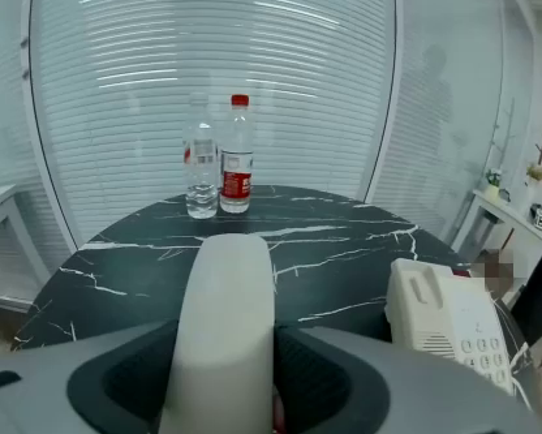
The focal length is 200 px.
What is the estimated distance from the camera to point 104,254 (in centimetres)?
22.2

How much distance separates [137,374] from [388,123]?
806 millimetres

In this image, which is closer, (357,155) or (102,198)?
(102,198)

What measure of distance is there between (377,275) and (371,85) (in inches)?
23.35

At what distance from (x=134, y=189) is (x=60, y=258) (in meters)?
0.463

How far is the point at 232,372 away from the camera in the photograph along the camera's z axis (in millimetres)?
80

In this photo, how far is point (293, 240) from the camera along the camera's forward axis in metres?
0.341

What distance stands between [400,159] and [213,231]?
751 mm

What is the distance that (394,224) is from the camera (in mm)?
471

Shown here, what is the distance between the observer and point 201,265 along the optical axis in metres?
0.115

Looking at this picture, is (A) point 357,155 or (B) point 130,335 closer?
(B) point 130,335

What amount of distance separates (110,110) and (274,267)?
1.815 ft

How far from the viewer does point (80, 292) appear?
0.156 metres

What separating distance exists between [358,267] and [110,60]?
0.705 metres

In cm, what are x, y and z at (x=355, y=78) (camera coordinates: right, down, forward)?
(27.2, -41.5, 53.2)

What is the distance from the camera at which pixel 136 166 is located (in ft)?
1.506

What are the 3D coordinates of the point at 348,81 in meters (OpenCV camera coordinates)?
(0.248, -0.402, 0.531)

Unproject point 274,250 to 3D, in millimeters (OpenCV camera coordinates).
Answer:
(6, 53, 305)

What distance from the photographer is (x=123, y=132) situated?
40.5 cm

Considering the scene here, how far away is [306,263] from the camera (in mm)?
291

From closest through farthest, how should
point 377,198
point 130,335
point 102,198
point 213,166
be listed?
point 130,335 → point 213,166 → point 102,198 → point 377,198

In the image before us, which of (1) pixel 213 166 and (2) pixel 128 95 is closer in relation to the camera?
(1) pixel 213 166

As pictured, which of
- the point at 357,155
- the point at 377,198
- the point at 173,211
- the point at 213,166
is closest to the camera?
the point at 213,166
